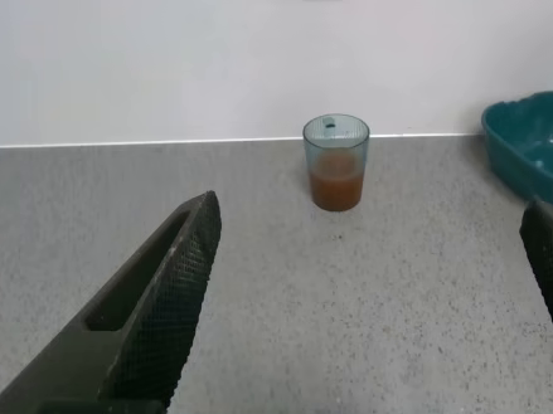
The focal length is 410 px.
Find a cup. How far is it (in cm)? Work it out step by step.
Position in the image: (335, 132)
Edge pixels: (336, 115), (336, 210)
Span in the image = 210 − 115 = 95 px
Actual span ≈ 12.9 cm
Depth = focal length × actual span / span in the image = 410 × 12.9 / 95 = 55.7 cm
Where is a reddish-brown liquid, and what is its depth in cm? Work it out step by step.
Position in the image: (338, 169)
Edge pixels: (310, 179), (363, 179)
Span in the image = 363 − 310 = 53 px
Actual span ≈ 6.9 cm
Depth = focal length × actual span / span in the image = 410 × 6.9 / 53 = 53.4 cm
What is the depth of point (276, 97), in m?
0.65
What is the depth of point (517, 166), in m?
0.54
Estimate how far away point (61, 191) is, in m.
0.60
